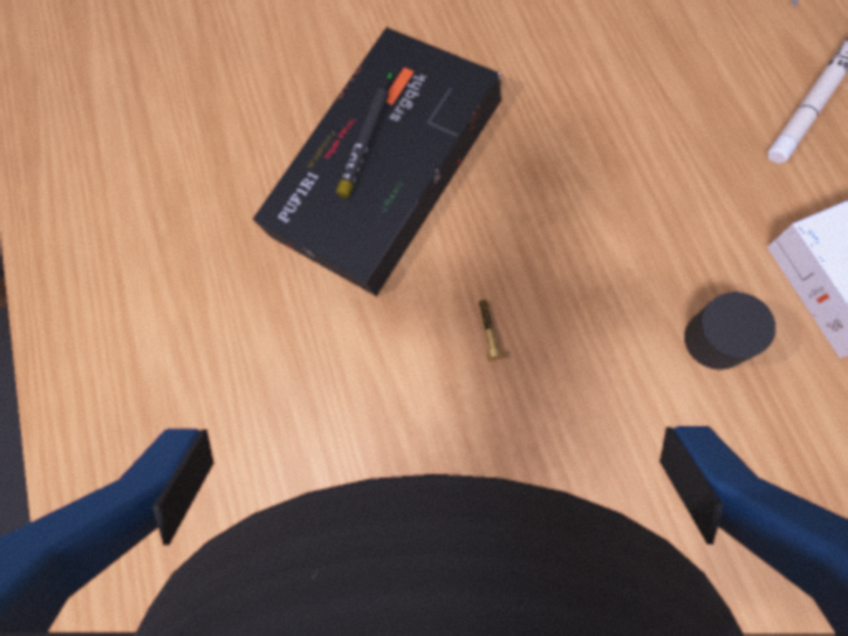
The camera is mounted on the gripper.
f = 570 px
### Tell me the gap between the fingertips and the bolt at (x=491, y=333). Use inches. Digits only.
9.6

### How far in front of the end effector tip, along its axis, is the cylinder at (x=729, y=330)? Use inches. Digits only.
7.3

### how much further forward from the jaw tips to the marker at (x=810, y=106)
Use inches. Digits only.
11.6

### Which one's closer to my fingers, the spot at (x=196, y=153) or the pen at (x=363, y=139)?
pen at (x=363, y=139)

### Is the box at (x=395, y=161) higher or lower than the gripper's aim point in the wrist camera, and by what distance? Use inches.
0.8 up

